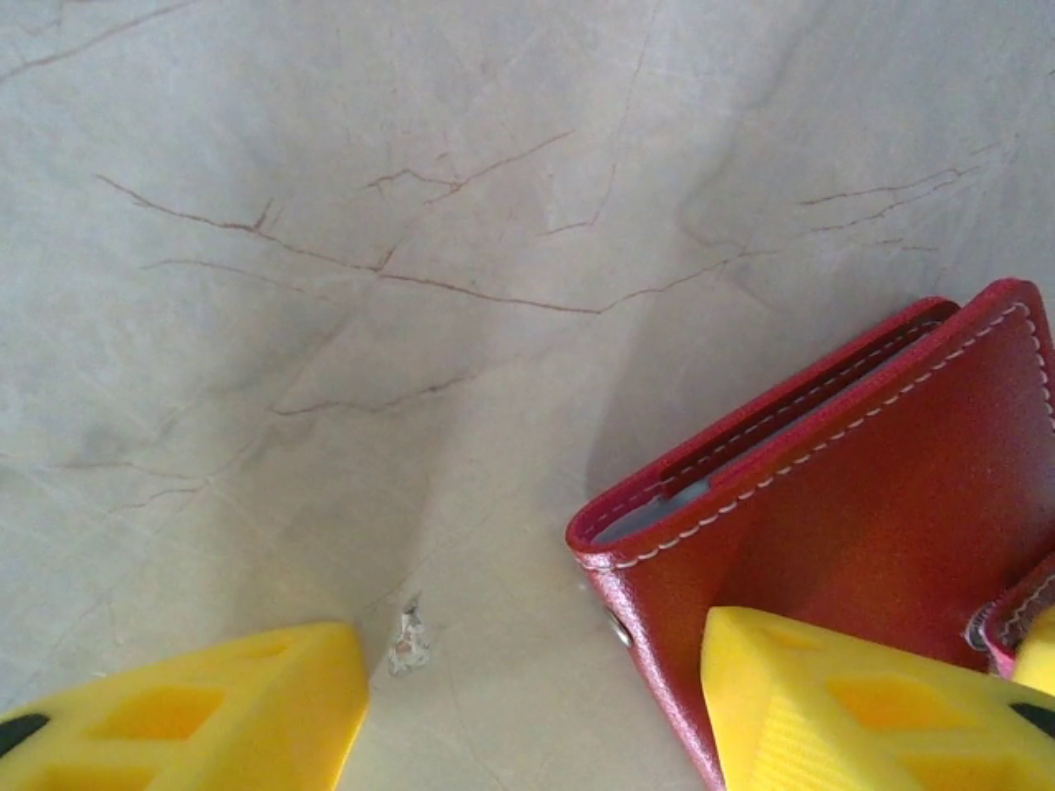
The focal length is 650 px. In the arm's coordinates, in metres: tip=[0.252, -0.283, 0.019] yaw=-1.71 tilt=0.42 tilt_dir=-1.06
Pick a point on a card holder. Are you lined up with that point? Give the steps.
Card holder: pixel (874, 498)
Where the gripper would land: (511, 623)
Gap right in the picture ≈ 0.049 m
Gap up in the picture ≈ 0.020 m
Picture right, in the arm's axes = (cos(yaw), sin(yaw)) = (cos(-1.71), sin(-1.71)) = (-0.139, -0.990)
Picture up, in the arm's axes = (-sin(yaw), cos(yaw)) = (0.990, -0.139)
Move = gap right * picture right + gap up * picture up = 0.049 * (-0.139, -0.990) + 0.020 * (0.990, -0.139) = (0.013, -0.051) m
New position = tip + move = (0.252, -0.283) + (0.013, -0.051) = (0.265, -0.334) m
Length of the move = sqrt(0.013^2 + (-0.051)^2) = 0.053 m
Lined up (within 0.02 m)? 0.053 >= 0.02, so no
